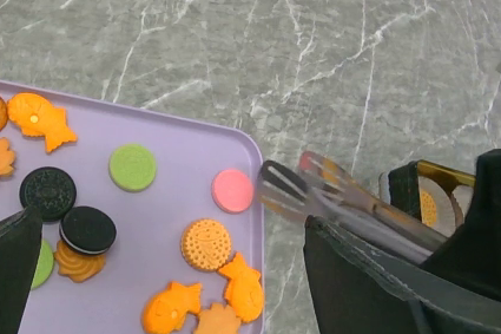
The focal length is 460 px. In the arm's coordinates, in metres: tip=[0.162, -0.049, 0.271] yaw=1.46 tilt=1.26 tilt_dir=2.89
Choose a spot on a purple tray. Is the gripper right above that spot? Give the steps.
Purple tray: at (90, 319)
Where the gripper would land: (53, 288)
Gap right in the picture ≈ 0.032 m
Gap up in the picture ≈ -0.023 m
Picture right, in the arm's axes = (cos(yaw), sin(yaw)) = (cos(1.46), sin(1.46)) = (0.111, 0.994)
Picture up, in the arm's axes = (-sin(yaw), cos(yaw)) = (-0.994, 0.111)
Move = gap right × picture right + gap up × picture up = 0.032 × (0.111, 0.994) + (-0.023) × (-0.994, 0.111) = (0.026, 0.029) m
New position = tip + move = (0.162, -0.049) + (0.026, 0.029) = (0.188, -0.020) m
Length of the move = √(0.026² + 0.029²) = 0.039 m
Lined up (within 0.02 m)? 0.039 ≥ 0.02, so no
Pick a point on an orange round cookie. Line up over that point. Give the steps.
Orange round cookie: at (218, 325)
Where the gripper would land: (53, 288)
Gap right in the picture ≈ 0.143 m
Gap up in the picture ≈ -0.025 m
Picture right, in the arm's axes = (cos(yaw), sin(yaw)) = (cos(1.46), sin(1.46)) = (0.111, 0.994)
Picture up, in the arm's axes = (-sin(yaw), cos(yaw)) = (-0.994, 0.111)
Move = gap right × picture right + gap up × picture up = 0.143 × (0.111, 0.994) + (-0.025) × (-0.994, 0.111) = (0.041, 0.139) m
New position = tip + move = (0.162, -0.049) + (0.041, 0.139) = (0.203, 0.090) m
Length of the move = √(0.041² + 0.139²) = 0.145 m
Lined up already (within 0.02 m)? 0.145 ≥ 0.02, so no
